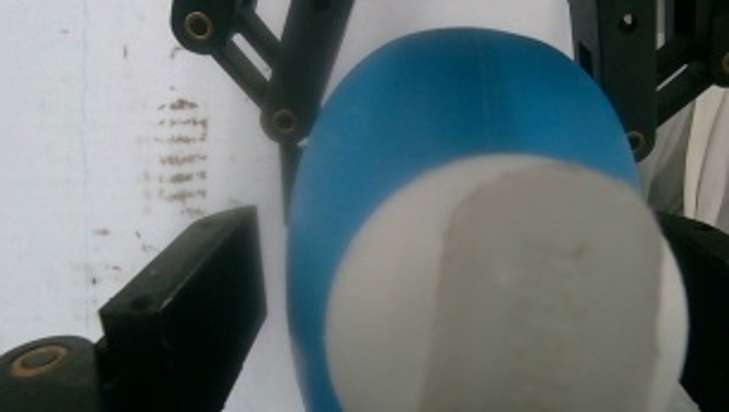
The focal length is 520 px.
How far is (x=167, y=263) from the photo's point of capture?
10.0cm

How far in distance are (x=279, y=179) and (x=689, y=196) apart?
333mm

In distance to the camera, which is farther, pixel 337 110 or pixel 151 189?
pixel 151 189

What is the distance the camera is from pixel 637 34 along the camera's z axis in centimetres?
7.3

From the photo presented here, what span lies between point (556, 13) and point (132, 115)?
268mm

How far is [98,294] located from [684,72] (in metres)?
0.346

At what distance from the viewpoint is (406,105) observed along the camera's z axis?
64 mm

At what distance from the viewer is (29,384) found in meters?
0.077

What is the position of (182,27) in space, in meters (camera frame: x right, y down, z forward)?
(-0.026, -0.026, 0.076)

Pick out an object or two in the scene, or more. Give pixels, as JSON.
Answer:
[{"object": "cap", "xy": [499, 329]}]

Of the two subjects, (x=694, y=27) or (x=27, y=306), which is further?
(x=27, y=306)

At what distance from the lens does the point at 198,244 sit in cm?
10.7

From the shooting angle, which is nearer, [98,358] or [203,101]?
[98,358]

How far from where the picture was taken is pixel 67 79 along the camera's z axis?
13.08 inches

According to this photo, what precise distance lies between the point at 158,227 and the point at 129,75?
0.313ft

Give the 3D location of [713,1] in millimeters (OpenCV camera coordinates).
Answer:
(50, -29, 71)

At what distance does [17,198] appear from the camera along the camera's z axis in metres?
0.337

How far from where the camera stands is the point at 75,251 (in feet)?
1.102
